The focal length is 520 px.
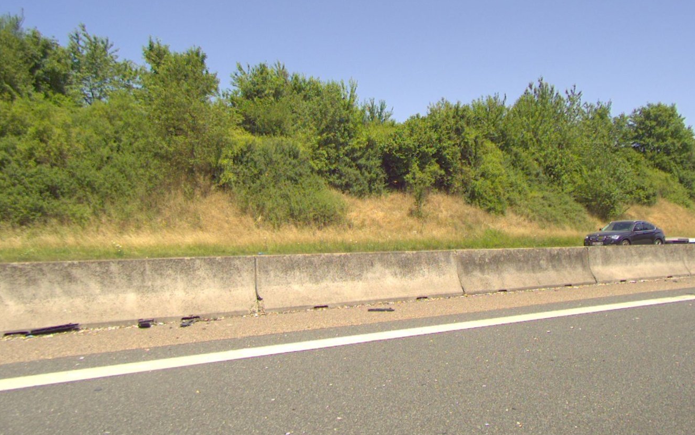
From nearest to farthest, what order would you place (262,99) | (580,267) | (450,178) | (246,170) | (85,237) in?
(580,267) → (85,237) → (246,170) → (262,99) → (450,178)

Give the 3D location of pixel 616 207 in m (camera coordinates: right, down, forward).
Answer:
(26.33, -0.91, 51.70)

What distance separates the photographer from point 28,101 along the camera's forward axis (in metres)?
26.2

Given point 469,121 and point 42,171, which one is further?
point 469,121

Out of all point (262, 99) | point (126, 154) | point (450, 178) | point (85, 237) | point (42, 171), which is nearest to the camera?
point (85, 237)

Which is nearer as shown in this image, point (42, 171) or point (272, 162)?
point (42, 171)

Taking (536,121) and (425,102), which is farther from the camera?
(536,121)

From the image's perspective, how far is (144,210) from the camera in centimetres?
2763

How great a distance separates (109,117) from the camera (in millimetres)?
29470

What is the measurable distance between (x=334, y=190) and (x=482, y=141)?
62.0ft

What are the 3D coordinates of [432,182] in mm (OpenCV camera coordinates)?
(6973, -2738, 42862)

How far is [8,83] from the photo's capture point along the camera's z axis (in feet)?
94.4

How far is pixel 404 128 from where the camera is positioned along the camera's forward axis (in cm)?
4097

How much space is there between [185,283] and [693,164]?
260 feet

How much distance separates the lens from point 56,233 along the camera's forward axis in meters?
23.6

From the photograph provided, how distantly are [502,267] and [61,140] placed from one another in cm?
2456

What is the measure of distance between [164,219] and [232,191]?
514cm

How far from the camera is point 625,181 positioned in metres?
55.2

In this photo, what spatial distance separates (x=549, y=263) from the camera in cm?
1124

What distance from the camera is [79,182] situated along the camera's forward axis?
26.5 m

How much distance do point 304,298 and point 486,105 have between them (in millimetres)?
44416

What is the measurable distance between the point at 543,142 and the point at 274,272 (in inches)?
1943

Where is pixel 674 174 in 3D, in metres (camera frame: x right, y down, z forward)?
(42.09, -5.34, 68.29)
